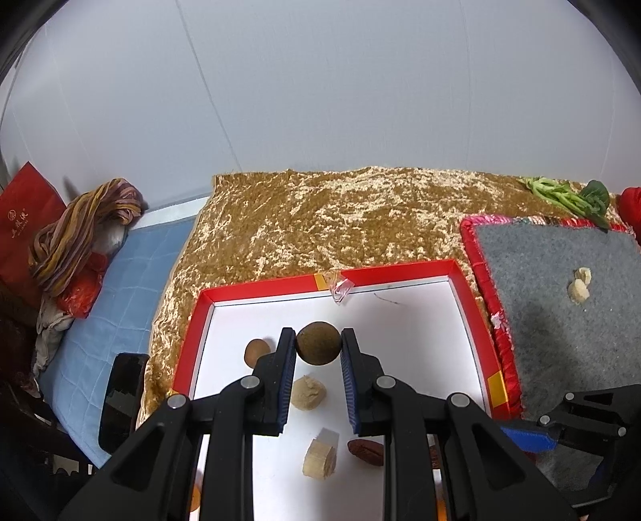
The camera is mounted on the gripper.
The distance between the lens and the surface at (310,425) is 16.0 cm.
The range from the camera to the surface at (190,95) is 27.5 cm.
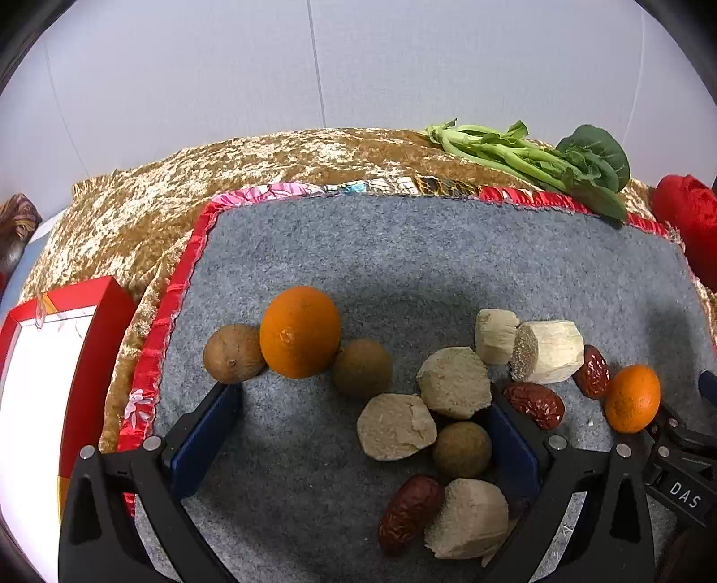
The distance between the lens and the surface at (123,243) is 15.7 cm.
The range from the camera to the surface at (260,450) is 8.5 cm.
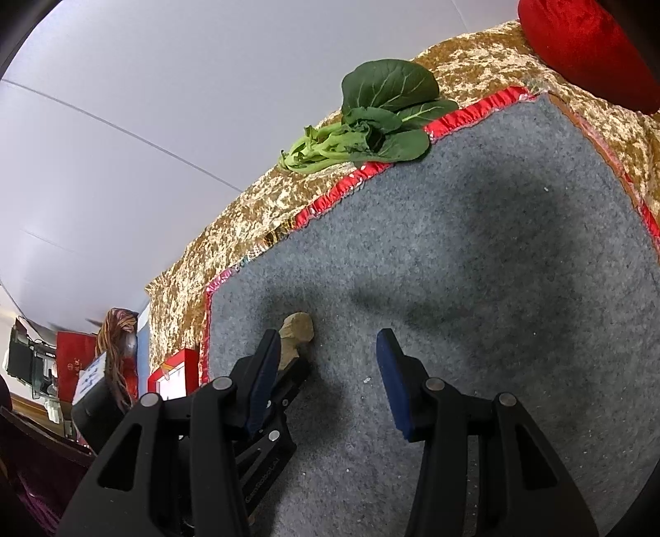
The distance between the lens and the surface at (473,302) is 12.1 cm.
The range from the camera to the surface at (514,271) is 10.8 cm.
